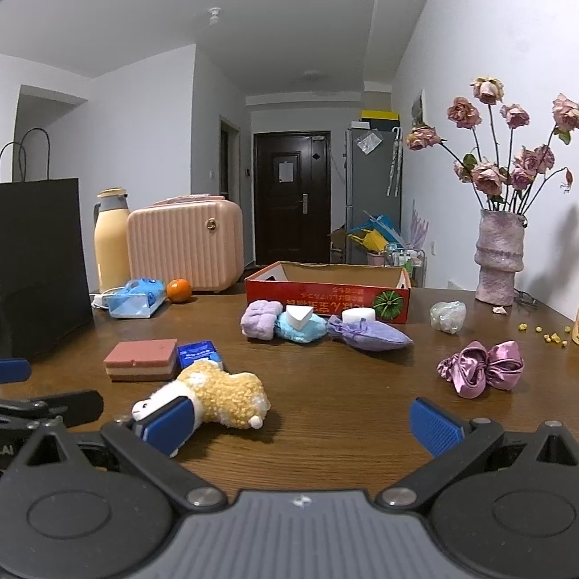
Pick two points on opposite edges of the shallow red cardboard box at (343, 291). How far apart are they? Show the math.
Actual size ≈ 32.3 cm
Edges: (245, 284), (409, 296)
Size in the image = √((409 - 245)² + (296 - 284)²) = 164 px
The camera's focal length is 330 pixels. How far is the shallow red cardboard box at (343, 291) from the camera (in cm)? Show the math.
Depth = focal length · actual size / size in the image = 330 · 32.3 / 164 = 65.0 cm
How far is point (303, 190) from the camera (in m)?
4.77
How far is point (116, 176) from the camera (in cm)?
273.6
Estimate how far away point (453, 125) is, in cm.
144.0
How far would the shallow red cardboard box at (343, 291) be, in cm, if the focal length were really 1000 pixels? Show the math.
Depth = focal length · actual size / size in the image = 1000 · 32.3 / 164 = 197.0 cm
